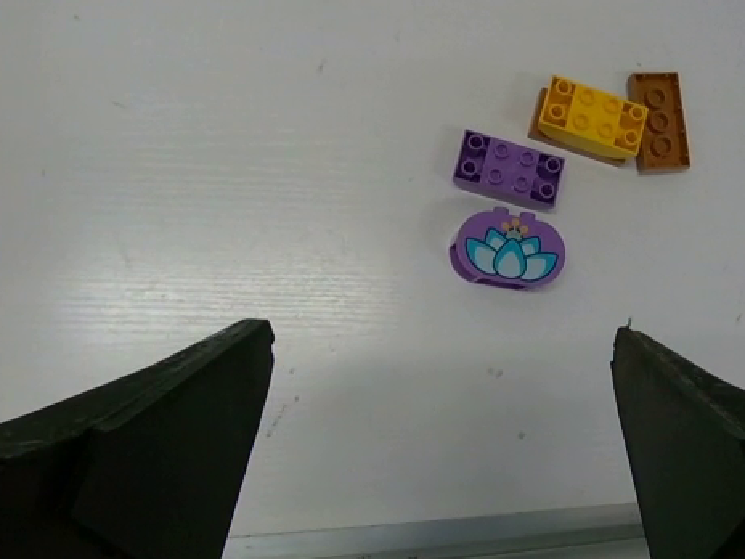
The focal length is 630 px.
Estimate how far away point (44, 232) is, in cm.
34.5
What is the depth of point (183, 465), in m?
0.105
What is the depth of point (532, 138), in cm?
39.6
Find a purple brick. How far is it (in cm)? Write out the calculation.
Pixel: (504, 171)
Endpoints: (457, 157), (558, 186)
Apparent span = sqrt((558 - 457)^2 + (186 - 157)^2) = 105 px
True span: about 6.2 cm
Distance = focal length * true span / apparent span = 630 * 6.2 / 105 = 37.2 cm
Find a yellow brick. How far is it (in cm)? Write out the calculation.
Pixel: (598, 122)
Endpoints: (542, 104), (641, 137)
Apparent span = sqrt((641 - 542)^2 + (137 - 104)^2) = 104 px
True span: about 6.2 cm
Distance = focal length * true span / apparent span = 630 * 6.2 / 104 = 37.6 cm
